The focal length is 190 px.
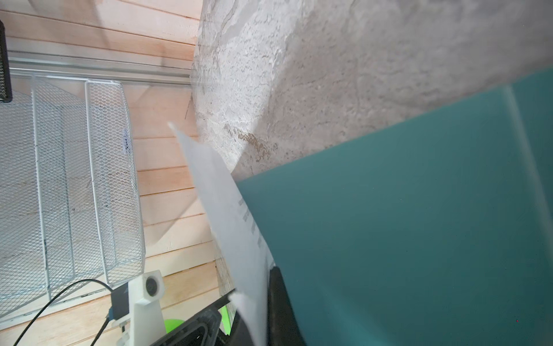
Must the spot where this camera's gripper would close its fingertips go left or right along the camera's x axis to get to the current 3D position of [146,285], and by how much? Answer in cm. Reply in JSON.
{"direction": "left", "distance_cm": 13.5}

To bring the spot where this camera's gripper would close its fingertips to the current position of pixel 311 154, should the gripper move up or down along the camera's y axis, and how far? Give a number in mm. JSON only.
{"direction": "up", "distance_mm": 59}

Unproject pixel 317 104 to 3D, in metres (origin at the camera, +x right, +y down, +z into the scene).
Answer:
(0.029, -0.033, 0.103)

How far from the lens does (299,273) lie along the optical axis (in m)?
0.135

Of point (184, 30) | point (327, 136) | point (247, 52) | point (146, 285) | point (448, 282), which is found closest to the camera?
point (448, 282)

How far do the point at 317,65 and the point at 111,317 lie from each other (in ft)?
1.066

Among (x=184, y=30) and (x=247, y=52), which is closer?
(x=247, y=52)

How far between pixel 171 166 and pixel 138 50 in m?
0.244

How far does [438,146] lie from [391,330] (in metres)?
0.071

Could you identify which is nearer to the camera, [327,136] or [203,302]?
[327,136]

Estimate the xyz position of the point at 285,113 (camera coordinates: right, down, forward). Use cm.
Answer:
(1.5, -3.6, 13.0)

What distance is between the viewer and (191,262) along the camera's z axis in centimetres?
48.7

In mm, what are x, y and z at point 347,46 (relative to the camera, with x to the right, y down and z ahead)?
(37, -50, 84)

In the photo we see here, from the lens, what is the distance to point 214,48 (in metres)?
0.259

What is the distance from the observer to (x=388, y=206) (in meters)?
0.075

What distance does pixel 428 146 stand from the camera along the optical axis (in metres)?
0.062

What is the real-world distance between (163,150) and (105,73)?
0.189m

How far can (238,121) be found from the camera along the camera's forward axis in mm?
209

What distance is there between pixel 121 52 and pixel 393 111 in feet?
1.741

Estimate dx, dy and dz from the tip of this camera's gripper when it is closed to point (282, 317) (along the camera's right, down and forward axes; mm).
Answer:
(8, -4, -30)

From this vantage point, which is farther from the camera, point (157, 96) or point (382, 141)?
point (157, 96)

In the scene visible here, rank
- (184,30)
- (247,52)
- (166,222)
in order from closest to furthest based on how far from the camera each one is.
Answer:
(247,52), (184,30), (166,222)

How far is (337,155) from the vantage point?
94mm

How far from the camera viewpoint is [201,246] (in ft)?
1.640

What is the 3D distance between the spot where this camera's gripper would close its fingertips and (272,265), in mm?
10

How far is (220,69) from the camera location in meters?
0.245

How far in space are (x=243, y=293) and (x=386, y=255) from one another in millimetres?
58
